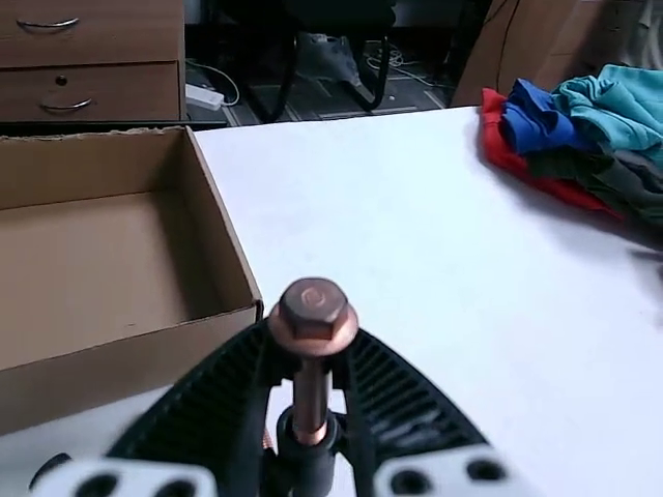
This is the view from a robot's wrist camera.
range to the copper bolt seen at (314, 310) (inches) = 5
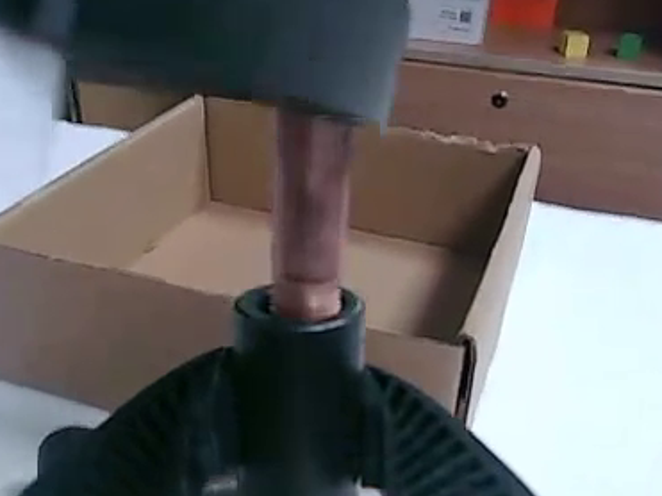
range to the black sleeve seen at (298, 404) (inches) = 5
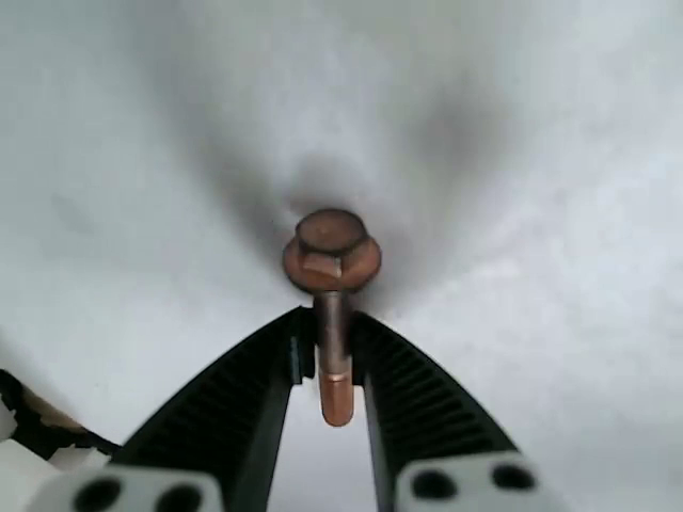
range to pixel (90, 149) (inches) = 5
